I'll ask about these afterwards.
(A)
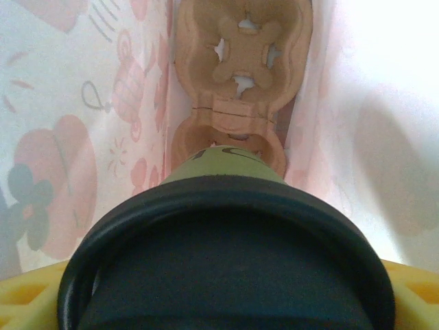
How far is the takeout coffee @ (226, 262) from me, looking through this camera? Estimated at 5.1 cm.
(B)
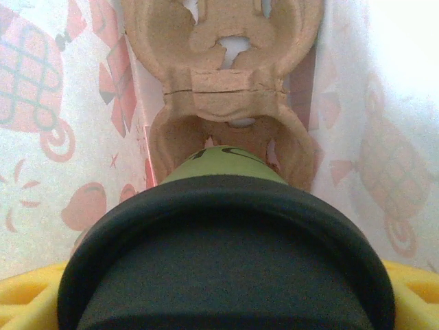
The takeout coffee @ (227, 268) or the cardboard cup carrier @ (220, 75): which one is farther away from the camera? That would be the cardboard cup carrier.
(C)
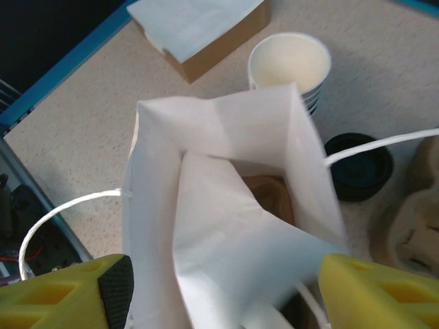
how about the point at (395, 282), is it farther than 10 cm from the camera no
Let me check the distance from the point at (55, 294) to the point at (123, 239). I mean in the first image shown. 2.4 cm
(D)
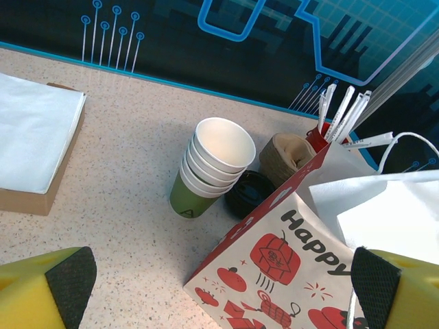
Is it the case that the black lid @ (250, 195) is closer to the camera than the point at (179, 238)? no
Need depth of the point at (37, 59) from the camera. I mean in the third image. That's 59.6 cm.
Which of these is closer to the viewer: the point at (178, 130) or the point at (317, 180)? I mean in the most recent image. The point at (317, 180) is closer to the camera.
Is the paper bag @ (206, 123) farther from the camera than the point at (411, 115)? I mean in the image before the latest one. no
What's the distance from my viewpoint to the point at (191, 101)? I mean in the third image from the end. It's 15.5 cm away.
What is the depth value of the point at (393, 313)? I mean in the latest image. Looks like 7.2 cm.
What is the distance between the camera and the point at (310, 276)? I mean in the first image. Roughly 5.4 cm from the viewpoint.
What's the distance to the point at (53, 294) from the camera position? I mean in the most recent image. I'd estimate 7.2 cm.
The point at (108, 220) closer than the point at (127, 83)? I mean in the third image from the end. yes
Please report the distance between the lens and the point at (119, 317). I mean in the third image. About 8.4 cm from the camera.
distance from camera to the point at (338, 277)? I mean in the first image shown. Around 5.7 cm.
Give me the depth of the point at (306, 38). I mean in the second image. Maybe 14.2 cm.
